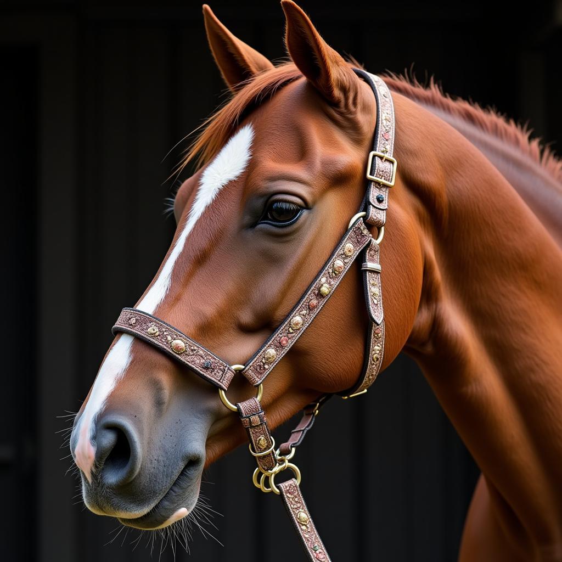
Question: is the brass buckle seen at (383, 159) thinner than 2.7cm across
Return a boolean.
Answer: false

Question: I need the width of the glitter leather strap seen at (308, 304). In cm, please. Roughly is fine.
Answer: about 3cm

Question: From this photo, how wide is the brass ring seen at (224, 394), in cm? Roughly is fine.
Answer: about 5cm

